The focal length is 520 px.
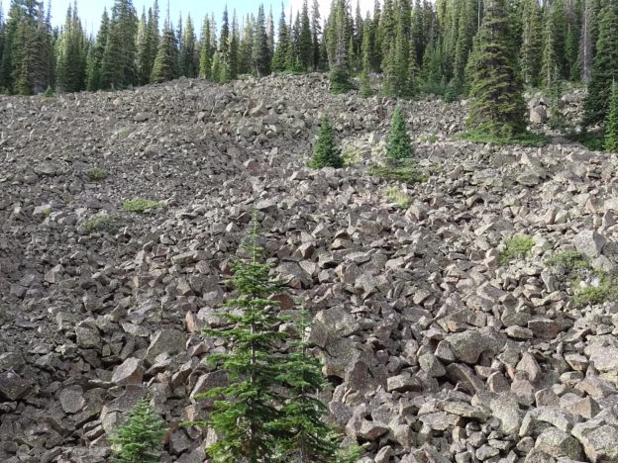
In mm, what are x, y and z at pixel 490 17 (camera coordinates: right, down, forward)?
(14571, -16955, 41818)

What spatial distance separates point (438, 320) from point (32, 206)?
18783 millimetres

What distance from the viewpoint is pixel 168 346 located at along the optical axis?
1568cm

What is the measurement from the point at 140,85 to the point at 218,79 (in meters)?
11.1

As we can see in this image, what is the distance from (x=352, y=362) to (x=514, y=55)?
3580 cm

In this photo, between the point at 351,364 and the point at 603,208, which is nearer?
the point at 351,364

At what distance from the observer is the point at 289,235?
20807 millimetres

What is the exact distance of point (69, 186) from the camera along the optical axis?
27.1 m

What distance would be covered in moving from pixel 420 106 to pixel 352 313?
38.7m

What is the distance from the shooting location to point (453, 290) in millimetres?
17028

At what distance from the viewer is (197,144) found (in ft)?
112

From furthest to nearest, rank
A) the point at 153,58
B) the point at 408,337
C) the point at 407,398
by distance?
1. the point at 153,58
2. the point at 408,337
3. the point at 407,398

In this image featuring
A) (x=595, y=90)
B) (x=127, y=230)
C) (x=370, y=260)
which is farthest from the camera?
(x=595, y=90)

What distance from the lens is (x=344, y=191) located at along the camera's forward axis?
84.9ft

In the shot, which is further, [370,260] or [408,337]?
[370,260]

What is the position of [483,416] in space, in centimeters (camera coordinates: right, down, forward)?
(400, 424, 1127)

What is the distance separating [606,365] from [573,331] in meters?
1.83

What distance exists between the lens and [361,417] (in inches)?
471

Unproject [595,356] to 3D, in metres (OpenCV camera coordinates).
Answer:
(7.57, 3.29, 12.88)

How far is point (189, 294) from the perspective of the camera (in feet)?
59.2

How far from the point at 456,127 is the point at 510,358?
31366 millimetres

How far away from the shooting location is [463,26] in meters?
67.5

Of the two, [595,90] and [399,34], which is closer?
[595,90]
